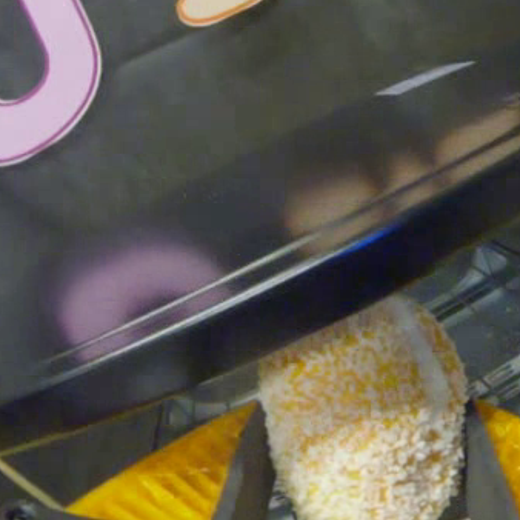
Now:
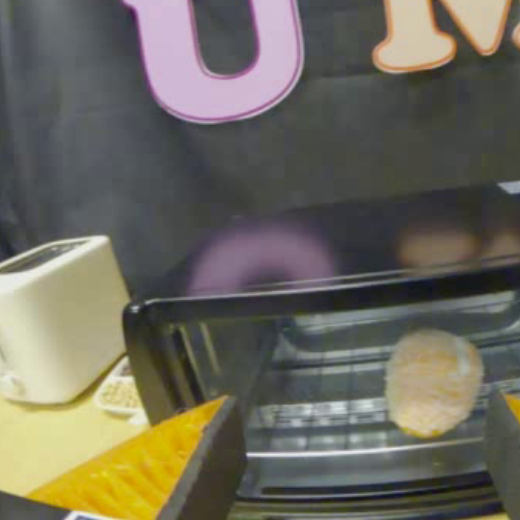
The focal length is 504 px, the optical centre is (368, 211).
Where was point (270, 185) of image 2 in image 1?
[115, 205]
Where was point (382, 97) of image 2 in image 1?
[204, 60]
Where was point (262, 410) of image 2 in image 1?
out of view
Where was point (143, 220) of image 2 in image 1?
[8, 295]
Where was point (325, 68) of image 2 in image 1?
[128, 49]
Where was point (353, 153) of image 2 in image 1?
[194, 135]
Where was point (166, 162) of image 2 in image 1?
out of view
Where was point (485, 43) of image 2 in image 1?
out of view
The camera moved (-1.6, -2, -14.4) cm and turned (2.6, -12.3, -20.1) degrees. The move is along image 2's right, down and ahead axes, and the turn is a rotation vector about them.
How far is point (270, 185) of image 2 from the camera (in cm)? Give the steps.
Same point in image 1: (115, 205)
Lens distortion: too large to triangulate
Estimated depth ≈ 74.4 cm
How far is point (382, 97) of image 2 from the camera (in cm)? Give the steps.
Same point in image 1: (204, 60)
Lens distortion: too large to triangulate
Estimated depth ≈ 70.7 cm
